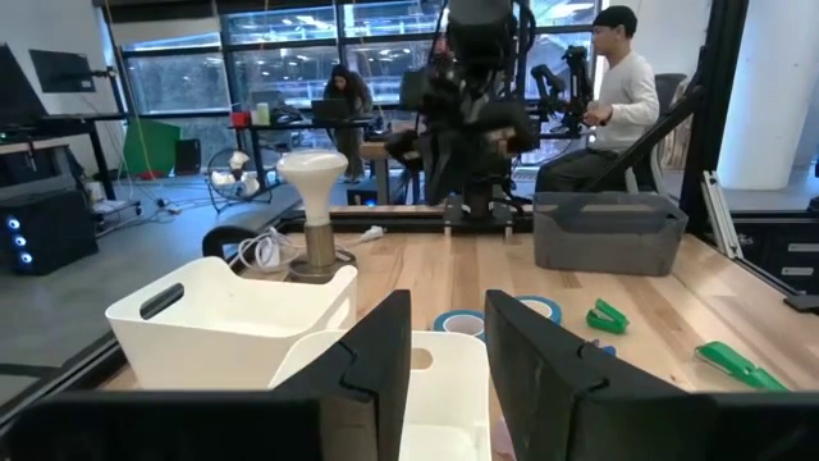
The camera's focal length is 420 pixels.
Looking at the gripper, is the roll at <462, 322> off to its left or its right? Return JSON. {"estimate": "right"}
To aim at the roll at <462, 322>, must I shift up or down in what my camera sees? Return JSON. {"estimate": "down"}
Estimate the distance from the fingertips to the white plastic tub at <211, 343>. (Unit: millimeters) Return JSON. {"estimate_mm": 275}
